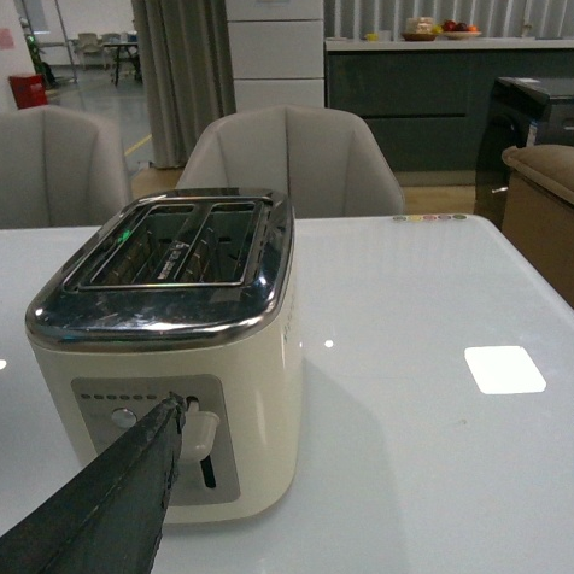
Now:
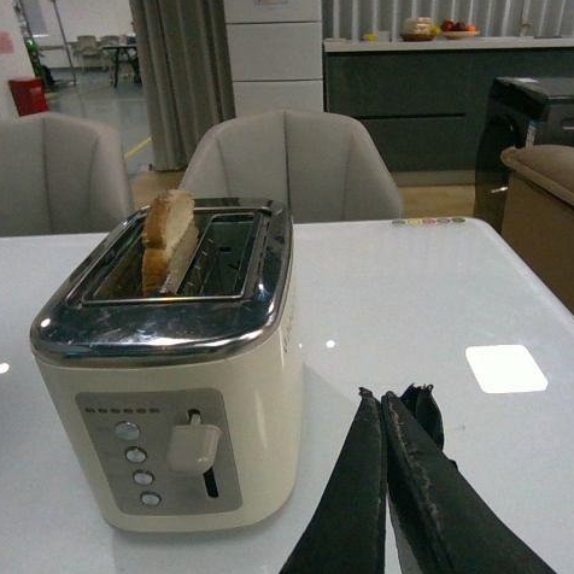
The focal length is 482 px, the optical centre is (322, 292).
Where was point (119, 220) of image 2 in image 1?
[118, 211]
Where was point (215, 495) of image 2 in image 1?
[212, 485]
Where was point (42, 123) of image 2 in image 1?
[42, 116]
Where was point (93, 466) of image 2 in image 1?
[88, 454]
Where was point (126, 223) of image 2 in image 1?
[124, 212]
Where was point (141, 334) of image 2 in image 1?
[139, 319]
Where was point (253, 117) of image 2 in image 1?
[254, 112]
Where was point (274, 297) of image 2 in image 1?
[274, 284]
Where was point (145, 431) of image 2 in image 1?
[141, 418]
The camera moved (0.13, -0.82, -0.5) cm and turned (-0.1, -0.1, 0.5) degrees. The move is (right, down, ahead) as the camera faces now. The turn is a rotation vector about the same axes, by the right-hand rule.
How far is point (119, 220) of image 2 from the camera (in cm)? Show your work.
Same point in image 1: (118, 211)
Lens distortion: small
Without the rotation = (118, 211) rotated by (0.1, 0.1, -0.5) degrees = (118, 212)
Shift in y = 212 - 220 = -8 px, too small to triangulate
Depth ≈ 99.0 cm
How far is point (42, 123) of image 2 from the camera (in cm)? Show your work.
Same point in image 1: (42, 116)
Lens distortion: small
Without the rotation = (42, 116) rotated by (0.1, 0.1, -0.5) degrees = (41, 118)
Shift in y = 118 - 123 = -5 px, too small to triangulate
Depth ≈ 104.6 cm
